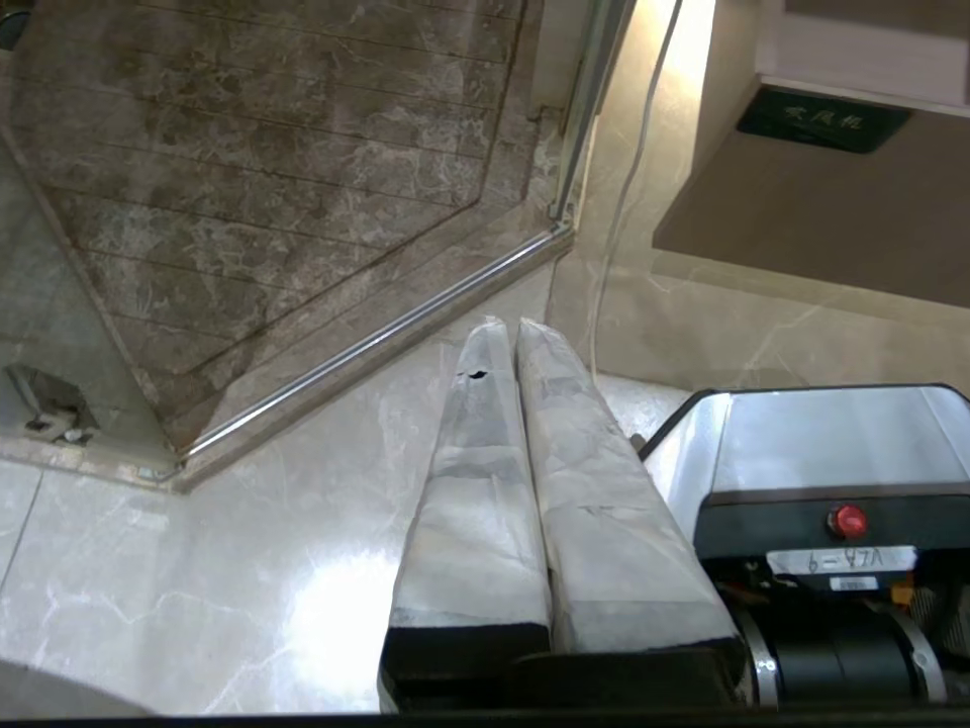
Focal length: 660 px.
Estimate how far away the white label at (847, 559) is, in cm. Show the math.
True size ≈ 12.2 cm
Edges: (768, 563), (915, 557)
Size in pixels = √((915 − 768)² + (563 − 557)²) = 147 px
Depth = focal length × true size / size in pixels = 660 × 12.2 / 147 = 54.8 cm
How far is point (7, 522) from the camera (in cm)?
73.1
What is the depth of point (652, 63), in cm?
89.2
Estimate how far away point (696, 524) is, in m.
0.50
